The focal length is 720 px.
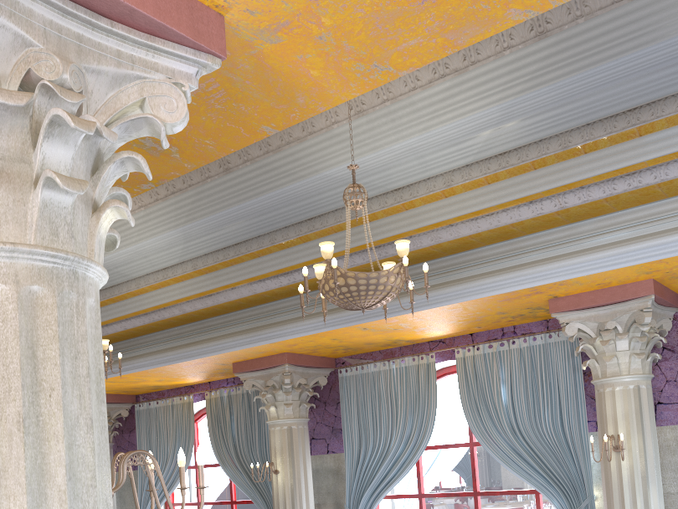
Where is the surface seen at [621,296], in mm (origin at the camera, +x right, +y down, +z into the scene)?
(2769, 403, 7025)

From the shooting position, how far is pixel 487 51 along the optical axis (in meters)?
6.01

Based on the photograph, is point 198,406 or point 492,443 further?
point 198,406

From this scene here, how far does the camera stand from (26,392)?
2.05 metres

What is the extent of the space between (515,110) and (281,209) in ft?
8.94

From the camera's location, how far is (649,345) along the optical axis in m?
7.20

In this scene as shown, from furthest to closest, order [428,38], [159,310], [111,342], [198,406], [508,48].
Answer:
[198,406]
[111,342]
[159,310]
[508,48]
[428,38]

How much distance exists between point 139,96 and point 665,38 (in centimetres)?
417

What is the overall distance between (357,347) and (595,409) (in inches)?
126

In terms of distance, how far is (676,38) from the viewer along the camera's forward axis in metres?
5.35

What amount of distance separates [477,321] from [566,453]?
1.86 metres

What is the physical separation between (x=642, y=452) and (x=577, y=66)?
12.2ft

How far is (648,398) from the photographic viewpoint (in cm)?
707

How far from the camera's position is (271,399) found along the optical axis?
32.6ft

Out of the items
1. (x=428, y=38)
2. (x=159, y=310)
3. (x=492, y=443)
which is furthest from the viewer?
(x=159, y=310)

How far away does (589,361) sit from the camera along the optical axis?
7286 mm

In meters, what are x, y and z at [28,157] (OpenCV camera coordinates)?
(-0.91, -0.27, 2.26)

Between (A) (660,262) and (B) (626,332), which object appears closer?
(A) (660,262)

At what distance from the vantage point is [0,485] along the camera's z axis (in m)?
1.95

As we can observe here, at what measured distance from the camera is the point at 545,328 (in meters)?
8.57

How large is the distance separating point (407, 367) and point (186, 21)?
739 centimetres

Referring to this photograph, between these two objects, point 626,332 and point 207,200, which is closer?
point 626,332

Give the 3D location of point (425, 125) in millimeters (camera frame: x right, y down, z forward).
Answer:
(741, -1060, 6477)
